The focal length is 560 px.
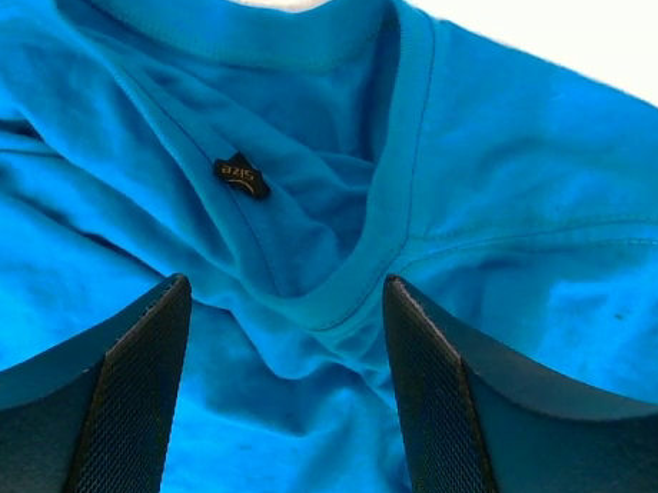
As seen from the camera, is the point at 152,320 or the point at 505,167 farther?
the point at 505,167

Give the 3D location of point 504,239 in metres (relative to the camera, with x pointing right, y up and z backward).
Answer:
(0.054, 0.002, -0.178)

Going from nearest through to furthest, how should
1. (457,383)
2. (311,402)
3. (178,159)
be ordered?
1. (457,383)
2. (178,159)
3. (311,402)

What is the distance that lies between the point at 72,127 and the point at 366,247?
3.80 inches

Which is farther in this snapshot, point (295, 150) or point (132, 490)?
point (295, 150)

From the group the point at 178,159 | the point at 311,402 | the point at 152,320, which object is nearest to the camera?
the point at 152,320

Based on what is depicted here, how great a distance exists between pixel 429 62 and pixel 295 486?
6.14 inches

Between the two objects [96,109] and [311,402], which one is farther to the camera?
[311,402]

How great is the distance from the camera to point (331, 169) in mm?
180

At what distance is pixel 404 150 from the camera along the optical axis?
173mm

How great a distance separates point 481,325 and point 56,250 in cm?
13.4

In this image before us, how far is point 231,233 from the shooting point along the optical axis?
0.163m

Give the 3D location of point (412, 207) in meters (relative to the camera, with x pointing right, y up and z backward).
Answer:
(0.026, 0.012, -0.176)

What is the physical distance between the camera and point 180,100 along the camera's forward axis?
177 millimetres

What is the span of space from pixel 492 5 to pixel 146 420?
0.160 m

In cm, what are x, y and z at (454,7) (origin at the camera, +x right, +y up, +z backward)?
(4.1, 7.8, -18.1)

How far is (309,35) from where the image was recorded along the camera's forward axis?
0.570 ft

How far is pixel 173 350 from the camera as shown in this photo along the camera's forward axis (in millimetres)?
130

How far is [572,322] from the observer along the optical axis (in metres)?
0.173

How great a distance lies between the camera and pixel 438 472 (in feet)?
0.328

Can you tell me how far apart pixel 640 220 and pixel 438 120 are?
68 millimetres

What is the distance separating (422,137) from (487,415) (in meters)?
0.115

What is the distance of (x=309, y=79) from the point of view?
17.8 centimetres
